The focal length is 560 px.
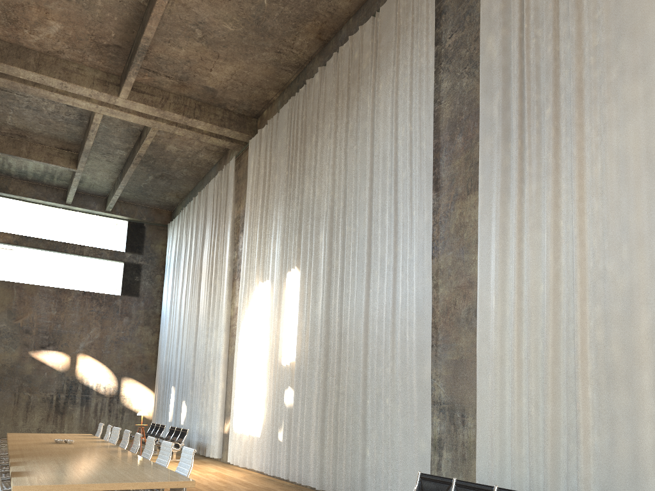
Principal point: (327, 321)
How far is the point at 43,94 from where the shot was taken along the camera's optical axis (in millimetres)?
13724

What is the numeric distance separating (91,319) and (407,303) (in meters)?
16.8

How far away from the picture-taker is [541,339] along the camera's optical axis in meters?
6.25

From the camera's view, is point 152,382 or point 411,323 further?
point 152,382

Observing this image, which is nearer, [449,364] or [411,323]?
[449,364]

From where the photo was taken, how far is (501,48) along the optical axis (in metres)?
7.24

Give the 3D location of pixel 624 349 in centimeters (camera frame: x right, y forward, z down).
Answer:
(283, 536, 27)

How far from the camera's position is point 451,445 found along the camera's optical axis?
24.6ft

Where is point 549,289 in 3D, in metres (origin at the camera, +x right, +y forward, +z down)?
(2.42, 6.12, -0.34)

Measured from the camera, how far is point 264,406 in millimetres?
12553

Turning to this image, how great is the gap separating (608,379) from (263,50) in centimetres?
1055

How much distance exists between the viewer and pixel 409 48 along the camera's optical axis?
29.8ft

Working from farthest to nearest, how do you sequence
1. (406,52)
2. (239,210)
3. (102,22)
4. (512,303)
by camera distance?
(239,210) → (102,22) → (406,52) → (512,303)

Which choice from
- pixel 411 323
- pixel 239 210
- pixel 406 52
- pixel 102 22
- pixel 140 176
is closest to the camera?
pixel 411 323

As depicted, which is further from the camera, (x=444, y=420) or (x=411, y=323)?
(x=411, y=323)

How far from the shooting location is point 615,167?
566 centimetres

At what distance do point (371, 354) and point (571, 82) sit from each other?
473 centimetres

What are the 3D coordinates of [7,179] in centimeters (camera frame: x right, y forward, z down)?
(-1167, 2053, -517)

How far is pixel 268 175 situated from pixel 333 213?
3.75 meters

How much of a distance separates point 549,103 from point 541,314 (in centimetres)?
242

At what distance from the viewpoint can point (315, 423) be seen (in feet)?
34.1

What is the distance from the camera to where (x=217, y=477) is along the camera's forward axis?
11814 mm

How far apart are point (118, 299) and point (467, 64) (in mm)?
17777
